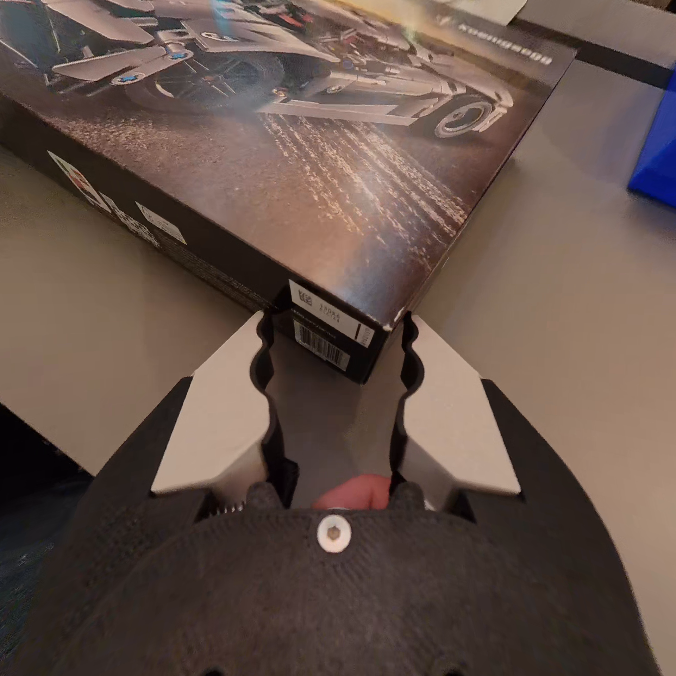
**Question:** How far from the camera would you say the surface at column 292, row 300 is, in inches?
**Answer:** I'd estimate 5.2 inches.

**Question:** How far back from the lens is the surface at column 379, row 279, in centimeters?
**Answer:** About 11.2 centimeters from the camera.

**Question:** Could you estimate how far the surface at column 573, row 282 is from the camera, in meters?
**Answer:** The camera is 0.209 meters from the surface at column 573, row 282.

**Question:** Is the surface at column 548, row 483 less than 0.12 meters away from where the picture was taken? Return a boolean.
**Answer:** true

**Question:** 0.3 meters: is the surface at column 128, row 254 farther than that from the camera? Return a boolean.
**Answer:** false

